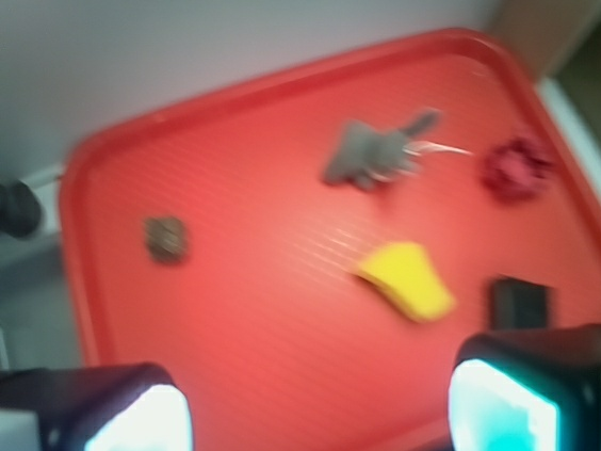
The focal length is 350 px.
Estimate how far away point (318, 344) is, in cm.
26.9
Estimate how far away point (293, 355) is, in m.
0.27
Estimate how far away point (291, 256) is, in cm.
28.3
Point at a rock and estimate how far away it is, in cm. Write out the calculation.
Pixel: (165, 240)
Edge pixels: (164, 216), (168, 263)
Size in the image = √((168 - 164)² + (263 - 216)²) = 47 px
Physical size ≈ 3.7 cm
Depth = focal length × physical size / size in the image = 350 × 3.7 / 47 = 27.6 cm
